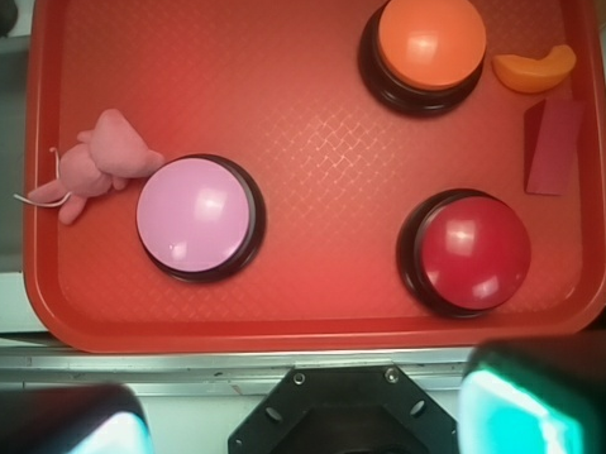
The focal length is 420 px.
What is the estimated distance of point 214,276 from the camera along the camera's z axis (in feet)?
0.88

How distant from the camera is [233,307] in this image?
281mm

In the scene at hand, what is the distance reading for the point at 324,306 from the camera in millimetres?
281

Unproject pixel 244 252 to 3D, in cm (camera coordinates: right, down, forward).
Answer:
(-3.7, 1.6, 26.5)

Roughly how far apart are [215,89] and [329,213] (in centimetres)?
11.8

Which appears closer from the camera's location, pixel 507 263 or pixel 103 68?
pixel 507 263

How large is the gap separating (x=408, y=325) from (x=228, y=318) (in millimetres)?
121

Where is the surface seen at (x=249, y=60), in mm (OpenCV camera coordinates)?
(-38, -118, 301)

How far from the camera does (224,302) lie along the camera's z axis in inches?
11.07

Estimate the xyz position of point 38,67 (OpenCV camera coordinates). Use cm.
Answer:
(-18.5, -11.3, 28.9)

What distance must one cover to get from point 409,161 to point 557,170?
0.338ft

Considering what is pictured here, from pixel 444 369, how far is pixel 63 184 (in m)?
0.29

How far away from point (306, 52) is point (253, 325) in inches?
7.67

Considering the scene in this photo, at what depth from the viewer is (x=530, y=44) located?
30.3 centimetres

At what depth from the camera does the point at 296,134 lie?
294 mm

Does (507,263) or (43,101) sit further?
(43,101)

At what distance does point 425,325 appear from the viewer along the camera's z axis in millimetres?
272

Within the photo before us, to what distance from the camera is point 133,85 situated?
298 mm

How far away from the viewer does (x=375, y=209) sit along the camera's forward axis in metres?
0.29

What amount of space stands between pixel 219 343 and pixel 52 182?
15.8 cm
